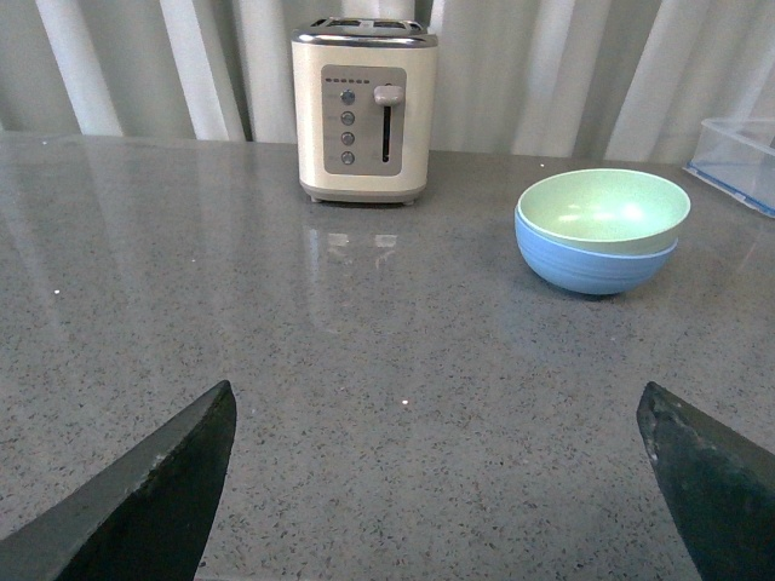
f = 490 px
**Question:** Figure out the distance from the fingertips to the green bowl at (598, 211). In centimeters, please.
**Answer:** 42.6 cm

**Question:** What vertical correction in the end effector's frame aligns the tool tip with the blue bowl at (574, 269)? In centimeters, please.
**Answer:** Down by 10.2 cm

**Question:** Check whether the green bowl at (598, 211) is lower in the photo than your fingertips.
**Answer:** No

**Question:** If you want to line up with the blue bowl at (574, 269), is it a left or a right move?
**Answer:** Right

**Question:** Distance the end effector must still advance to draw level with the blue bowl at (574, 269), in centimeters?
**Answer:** 26.4 cm

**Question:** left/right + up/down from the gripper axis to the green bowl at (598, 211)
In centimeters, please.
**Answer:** Right by 19.6 cm / down by 9.1 cm

